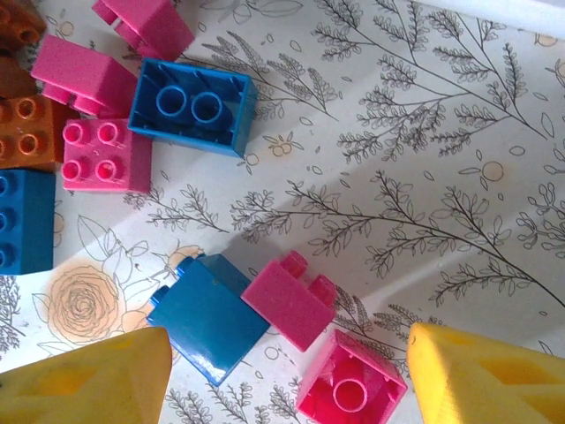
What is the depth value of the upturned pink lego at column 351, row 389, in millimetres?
136

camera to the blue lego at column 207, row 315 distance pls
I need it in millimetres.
131

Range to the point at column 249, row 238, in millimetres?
162

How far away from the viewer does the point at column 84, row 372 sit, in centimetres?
7.1

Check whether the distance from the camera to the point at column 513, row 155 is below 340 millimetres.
yes

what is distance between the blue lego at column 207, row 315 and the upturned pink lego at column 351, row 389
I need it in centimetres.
6.4

